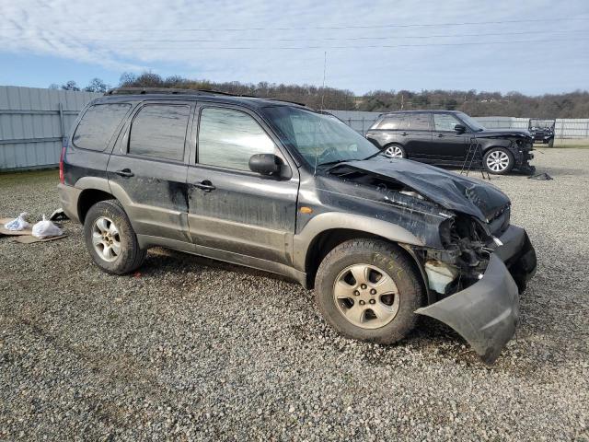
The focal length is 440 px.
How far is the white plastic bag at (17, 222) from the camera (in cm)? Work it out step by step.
Opposite edges: (4, 228), (28, 214)
True size ~ 38.4 cm
Size in the image = sqrt((28 - 4)**2 + (228 - 214)**2) = 28 px
Distance from the camera = focal length * true size / size in the image = 440 * 38.4 / 28 = 603.4 cm
